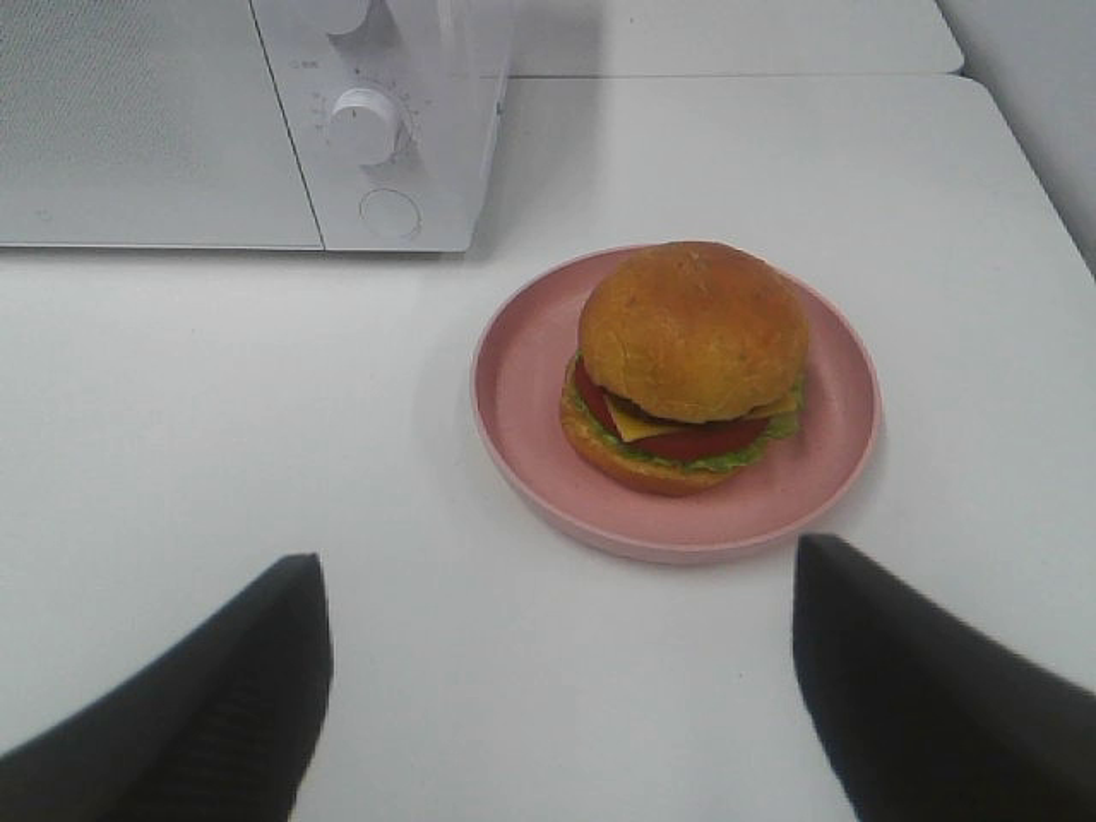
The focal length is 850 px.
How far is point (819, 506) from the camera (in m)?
0.39
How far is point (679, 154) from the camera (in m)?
0.63
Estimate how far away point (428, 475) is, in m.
0.44
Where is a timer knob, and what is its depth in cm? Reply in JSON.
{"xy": [367, 129], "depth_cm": 45.2}
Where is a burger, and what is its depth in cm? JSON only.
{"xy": [682, 384], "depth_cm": 36.9}
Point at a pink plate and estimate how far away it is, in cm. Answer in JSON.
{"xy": [805, 471], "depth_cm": 42.5}
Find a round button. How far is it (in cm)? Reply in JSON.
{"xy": [389, 213], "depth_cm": 51.3}
